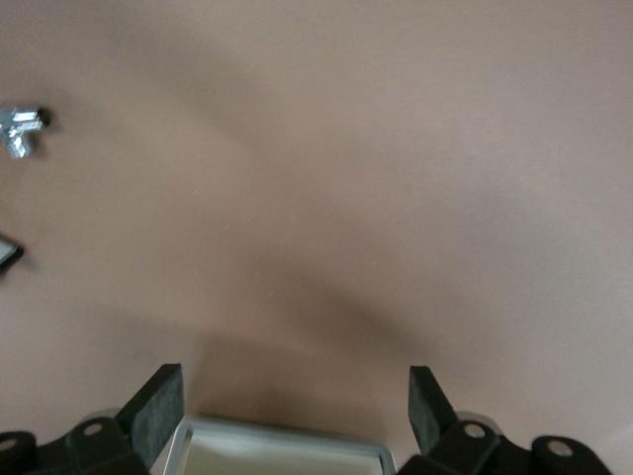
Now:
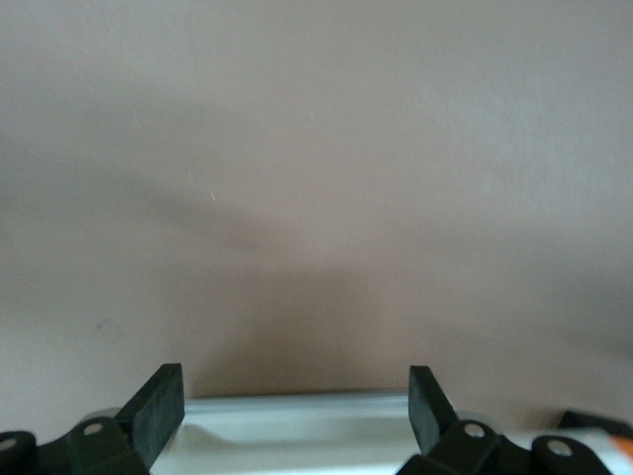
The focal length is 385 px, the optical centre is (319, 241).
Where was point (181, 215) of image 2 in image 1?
[238, 297]
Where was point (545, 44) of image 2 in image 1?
[558, 262]
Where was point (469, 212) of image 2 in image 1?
[457, 348]
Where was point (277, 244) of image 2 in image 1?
[308, 335]
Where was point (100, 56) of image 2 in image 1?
[212, 169]
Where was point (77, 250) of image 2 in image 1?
[136, 299]
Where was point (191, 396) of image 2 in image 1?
[197, 412]
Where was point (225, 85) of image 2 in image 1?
[312, 221]
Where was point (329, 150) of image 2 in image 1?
[375, 286]
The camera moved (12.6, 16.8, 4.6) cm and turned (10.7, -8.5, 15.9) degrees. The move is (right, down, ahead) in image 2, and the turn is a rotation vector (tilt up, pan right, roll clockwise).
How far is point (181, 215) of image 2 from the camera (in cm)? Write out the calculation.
Match in image 1: (238, 297)
Lens distortion: small
With the camera's turn undone = (238, 297) rotated by (-10.7, 8.5, -15.9) degrees = (322, 384)
Disparity in y = 384 - 215 = 169 px
Pixels from centre = 384 - 241 = 143 px
Depth = (focal length * move down - pixels from centre * move ahead) / disparity = (385 * 16.8 - 143 * 4.6) / 169 = (6468 - 657.8) / 169 = 5810.2 / 169 = 34.4 cm
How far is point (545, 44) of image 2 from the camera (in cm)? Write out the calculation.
Match in image 1: (558, 262)
Lens distortion: small
With the camera's turn undone = (558, 262) rotated by (-10.7, 8.5, -15.9) degrees = (656, 257)
Disparity in y = 257 - 44 = 213 px
Pixels from centre = 257 - 241 = 16 px
Depth = (focal length * move down - pixels from centre * move ahead) / disparity = (385 * 16.8 - 16 * 4.6) / 213 = (6468 - 73.6) / 213 = 6394.4 / 213 = 30.0 cm
